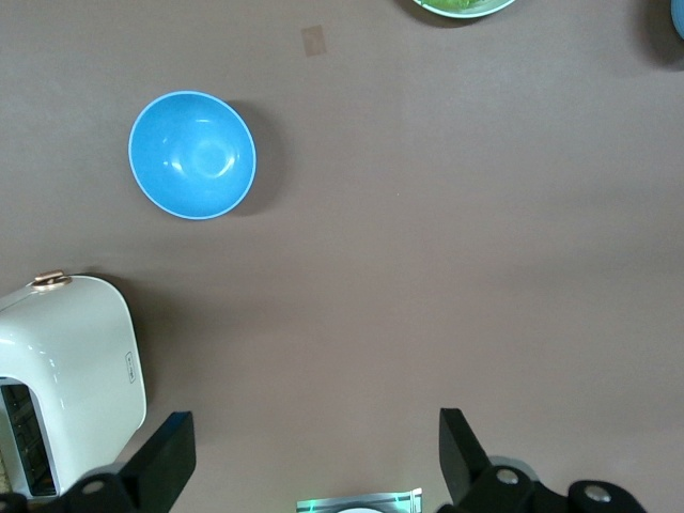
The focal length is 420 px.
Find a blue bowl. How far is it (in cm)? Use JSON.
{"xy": [190, 144], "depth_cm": 47.7}
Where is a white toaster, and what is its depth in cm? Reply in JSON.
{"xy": [72, 387], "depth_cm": 41.6}
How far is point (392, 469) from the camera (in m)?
0.63
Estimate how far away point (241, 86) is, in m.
0.48
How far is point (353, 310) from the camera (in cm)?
55.7
